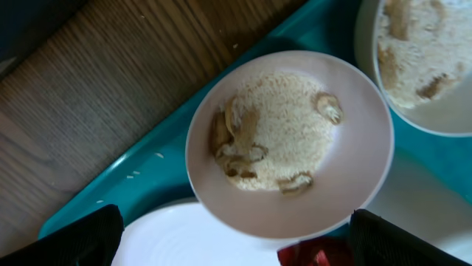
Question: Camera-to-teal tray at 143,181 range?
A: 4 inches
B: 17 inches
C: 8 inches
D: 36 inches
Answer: C: 8 inches

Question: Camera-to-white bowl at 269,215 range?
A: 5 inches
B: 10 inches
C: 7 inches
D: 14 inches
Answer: C: 7 inches

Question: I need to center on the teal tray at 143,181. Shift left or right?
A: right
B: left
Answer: B: left

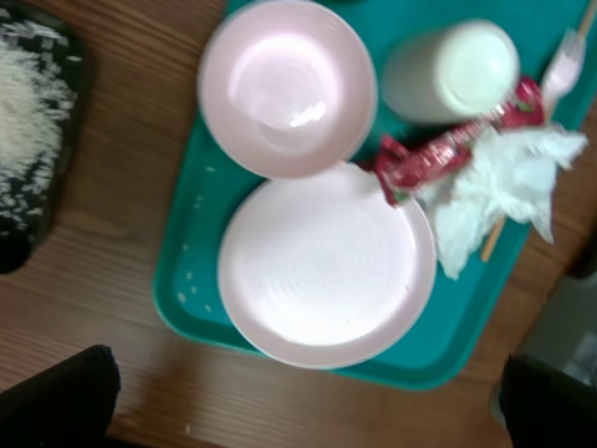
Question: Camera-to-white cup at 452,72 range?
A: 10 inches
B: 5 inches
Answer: A: 10 inches

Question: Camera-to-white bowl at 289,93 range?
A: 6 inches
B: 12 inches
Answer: B: 12 inches

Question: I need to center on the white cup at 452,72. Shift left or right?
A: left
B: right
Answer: B: right

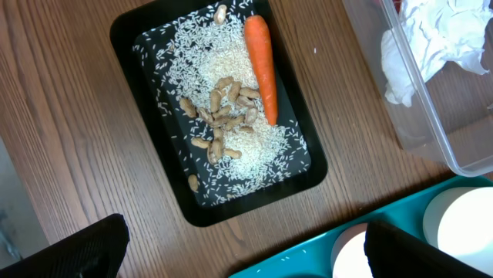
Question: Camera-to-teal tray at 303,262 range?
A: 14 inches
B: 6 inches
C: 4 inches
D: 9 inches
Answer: A: 14 inches

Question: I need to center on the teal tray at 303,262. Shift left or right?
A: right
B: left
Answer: A: right

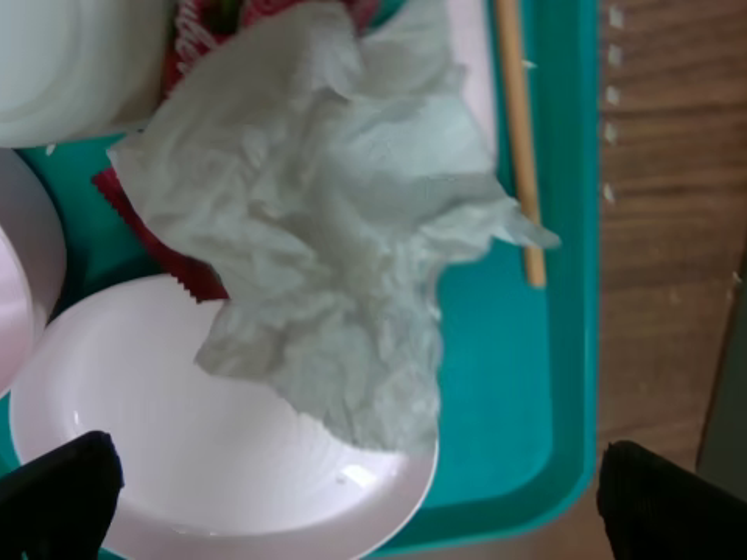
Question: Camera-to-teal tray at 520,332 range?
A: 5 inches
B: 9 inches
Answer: B: 9 inches

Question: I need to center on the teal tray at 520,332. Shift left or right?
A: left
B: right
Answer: B: right

